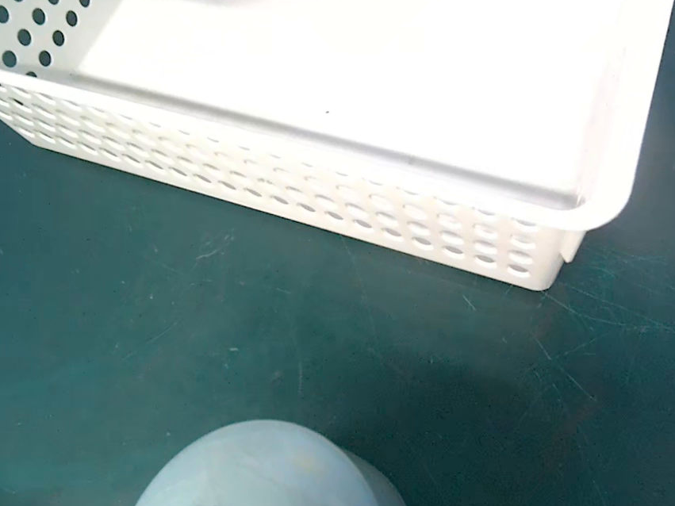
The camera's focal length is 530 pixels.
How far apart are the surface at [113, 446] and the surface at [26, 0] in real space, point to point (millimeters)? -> 236 mm
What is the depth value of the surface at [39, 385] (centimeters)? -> 28.5 cm
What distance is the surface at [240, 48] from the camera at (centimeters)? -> 35.4 cm
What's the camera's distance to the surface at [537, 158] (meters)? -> 0.278 m
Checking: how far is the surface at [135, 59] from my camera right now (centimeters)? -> 36.7 cm
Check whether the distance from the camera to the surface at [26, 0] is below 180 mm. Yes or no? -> No
